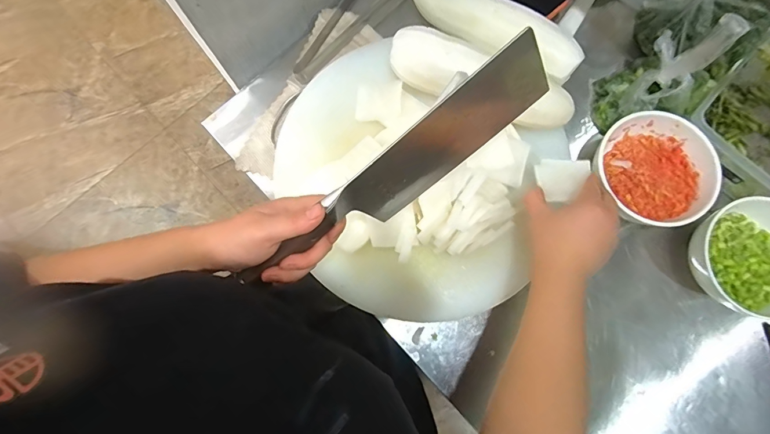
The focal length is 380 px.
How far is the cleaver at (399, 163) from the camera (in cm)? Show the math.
Opposite edges: (250, 283), (537, 41)
Actual size ≈ 32.5 cm
Size in pixels = √((537 - 250)² + (283 - 41)²) = 375 px
Depth = focal length × actual size / size in pixels = 380 × 32.5 / 375 = 32.9 cm
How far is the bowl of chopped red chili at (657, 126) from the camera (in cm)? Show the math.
Opposite edges: (591, 168), (720, 168)
Actual size ≈ 15.8 cm
Size in pixels = 720 - 591 = 129 px
Depth = focal length × actual size / size in pixels = 380 × 15.8 / 129 = 46.5 cm
